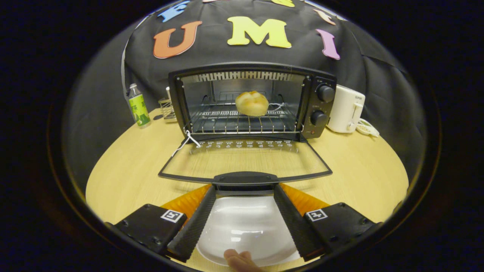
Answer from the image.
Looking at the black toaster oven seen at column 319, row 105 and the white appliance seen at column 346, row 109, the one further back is the white appliance.
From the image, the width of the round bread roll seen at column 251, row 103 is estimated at 63 mm.
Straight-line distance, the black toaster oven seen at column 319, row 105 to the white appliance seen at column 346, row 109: 148 mm.
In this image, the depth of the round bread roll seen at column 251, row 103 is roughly 215 mm.
